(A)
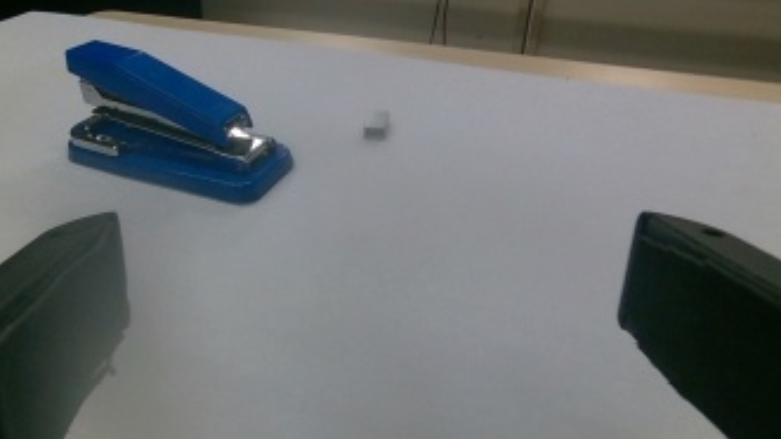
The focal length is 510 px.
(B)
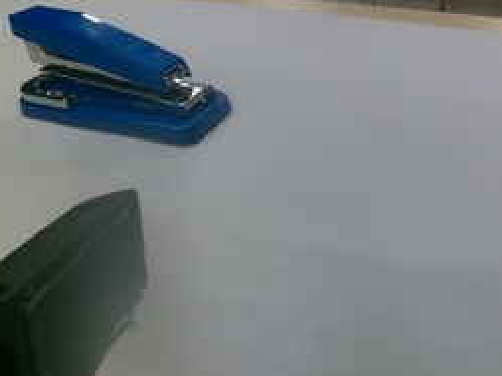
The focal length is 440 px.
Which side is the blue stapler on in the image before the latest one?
left
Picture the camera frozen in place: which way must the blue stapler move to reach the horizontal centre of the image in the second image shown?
right
